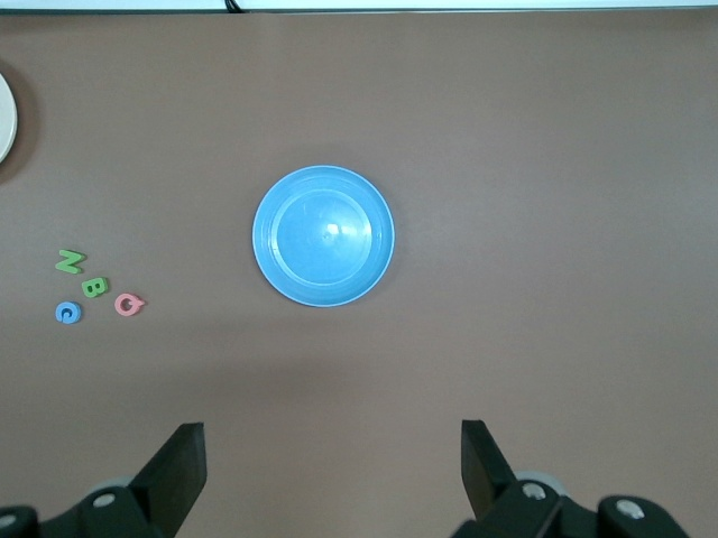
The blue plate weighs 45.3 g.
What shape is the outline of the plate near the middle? Round, like a circle
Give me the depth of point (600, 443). approximately 643 millimeters
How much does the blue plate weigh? The blue plate weighs 45.3 g.
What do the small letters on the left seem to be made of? They seem to be made of plastic or foam.
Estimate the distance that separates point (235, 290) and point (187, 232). approximately 109 millimeters
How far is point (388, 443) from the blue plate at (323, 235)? approximately 319 millimeters
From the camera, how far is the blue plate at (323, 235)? approximately 625 millimeters
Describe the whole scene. A blue plate sits on a plain brownish-grey surface, with a few small colourful letters to its left and part of a white object at the left edge. Two dark gripper fingers reach in from the bottom, and a bright strip runs along the top.
